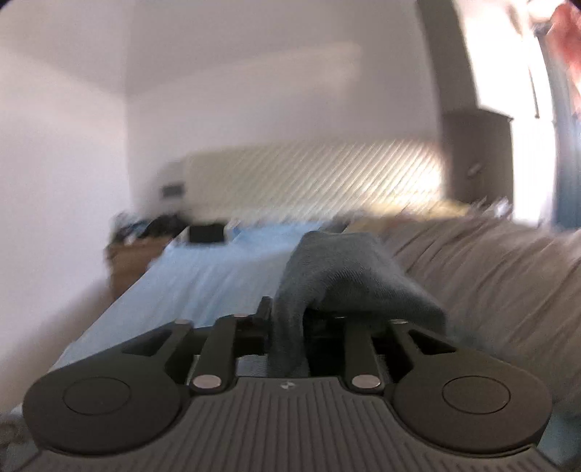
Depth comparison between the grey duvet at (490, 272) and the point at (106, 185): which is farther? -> The point at (106, 185).
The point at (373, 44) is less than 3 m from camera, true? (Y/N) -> Y.
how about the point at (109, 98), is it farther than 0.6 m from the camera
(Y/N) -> Y.
